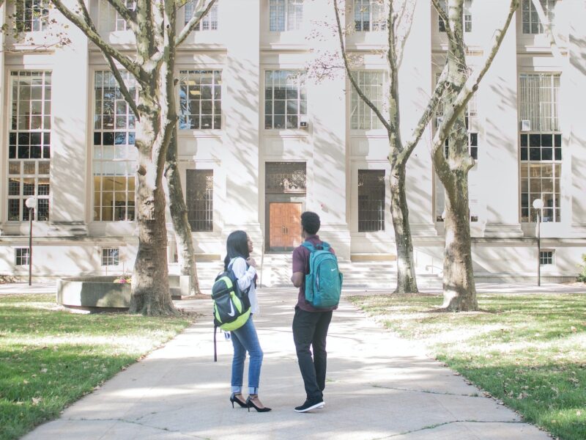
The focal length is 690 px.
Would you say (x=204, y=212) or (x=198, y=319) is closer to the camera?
(x=198, y=319)

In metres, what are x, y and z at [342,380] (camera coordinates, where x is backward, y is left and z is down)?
(-7.89, -0.56, 1.83)

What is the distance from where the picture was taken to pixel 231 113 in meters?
29.9

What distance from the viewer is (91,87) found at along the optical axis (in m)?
30.3

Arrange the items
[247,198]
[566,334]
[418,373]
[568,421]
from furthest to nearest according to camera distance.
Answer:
[247,198] → [566,334] → [418,373] → [568,421]

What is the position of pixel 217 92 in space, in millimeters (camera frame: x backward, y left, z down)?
(-30438, 3325, -5607)

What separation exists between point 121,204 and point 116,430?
2549cm

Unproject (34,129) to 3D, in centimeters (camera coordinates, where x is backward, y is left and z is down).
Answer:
(-3041, 1131, -396)

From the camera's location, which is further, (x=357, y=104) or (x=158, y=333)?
(x=357, y=104)

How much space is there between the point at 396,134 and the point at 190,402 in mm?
15128

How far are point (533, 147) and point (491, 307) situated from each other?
16.6 m

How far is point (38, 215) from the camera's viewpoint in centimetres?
2984

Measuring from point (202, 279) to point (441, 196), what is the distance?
11169 millimetres

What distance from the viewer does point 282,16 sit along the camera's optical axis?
30766 millimetres

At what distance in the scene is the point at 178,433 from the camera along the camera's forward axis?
5.63 meters

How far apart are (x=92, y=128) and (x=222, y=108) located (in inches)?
227

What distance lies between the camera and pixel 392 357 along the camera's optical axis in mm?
9625

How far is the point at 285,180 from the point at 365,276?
601cm

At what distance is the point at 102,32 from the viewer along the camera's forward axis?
30516 mm

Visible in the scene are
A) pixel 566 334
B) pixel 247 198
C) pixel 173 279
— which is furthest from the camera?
pixel 247 198

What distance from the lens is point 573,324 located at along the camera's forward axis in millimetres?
12789

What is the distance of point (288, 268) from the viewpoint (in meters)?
28.1

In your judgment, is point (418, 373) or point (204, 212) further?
point (204, 212)
